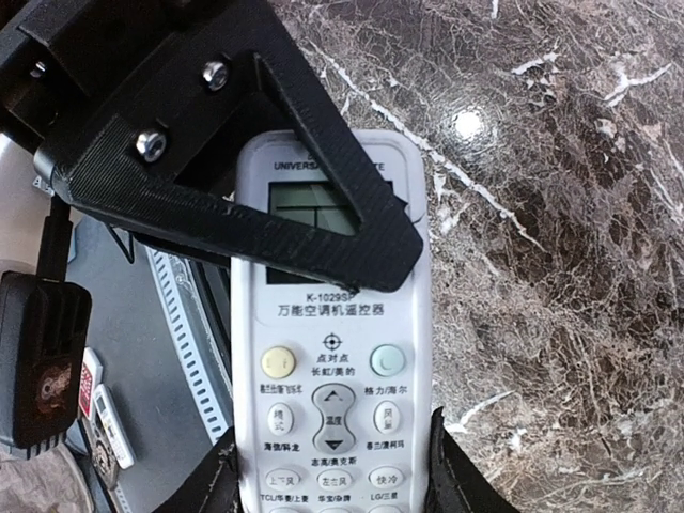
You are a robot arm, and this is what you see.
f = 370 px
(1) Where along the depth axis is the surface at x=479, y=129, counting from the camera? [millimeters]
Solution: Roughly 236 mm
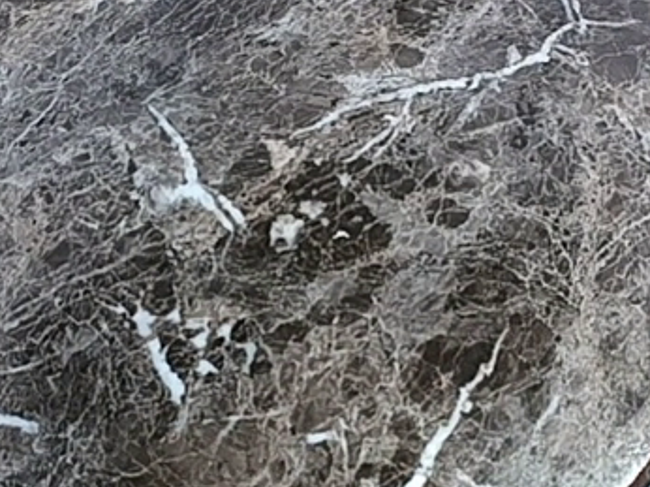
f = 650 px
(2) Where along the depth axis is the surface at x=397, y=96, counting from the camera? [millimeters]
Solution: Roughly 293 mm
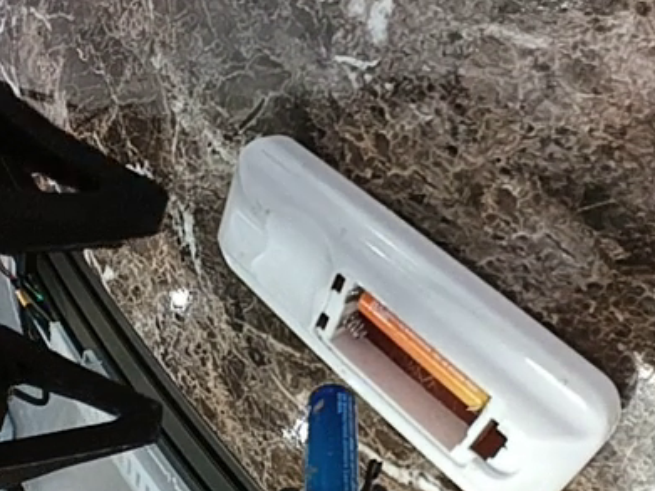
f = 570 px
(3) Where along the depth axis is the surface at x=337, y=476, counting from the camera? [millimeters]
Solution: Roughly 102 mm
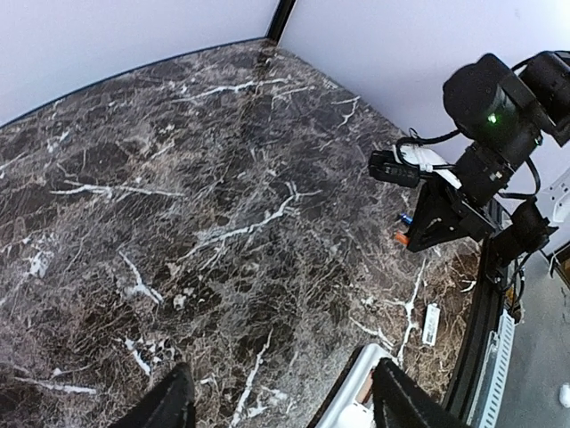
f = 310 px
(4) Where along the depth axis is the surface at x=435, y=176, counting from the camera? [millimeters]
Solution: Roughly 282 mm
